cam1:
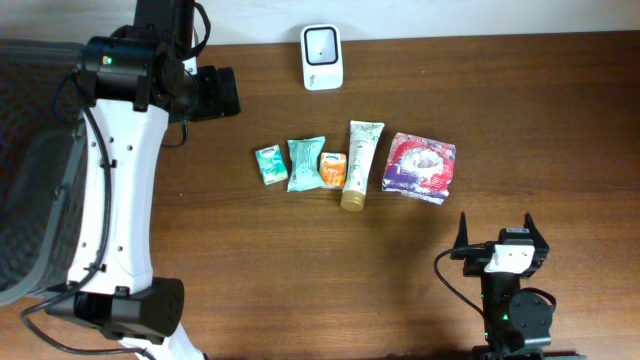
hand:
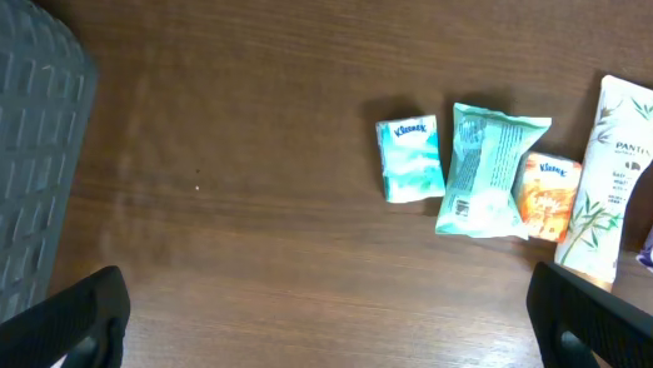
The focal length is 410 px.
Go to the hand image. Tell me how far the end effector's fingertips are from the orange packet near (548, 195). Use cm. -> 34.5 centimetres
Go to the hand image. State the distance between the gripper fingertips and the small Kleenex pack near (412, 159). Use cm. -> 28.0 centimetres
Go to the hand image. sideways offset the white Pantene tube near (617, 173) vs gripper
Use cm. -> Right 25.6 centimetres
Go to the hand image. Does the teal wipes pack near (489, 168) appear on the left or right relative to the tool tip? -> Right
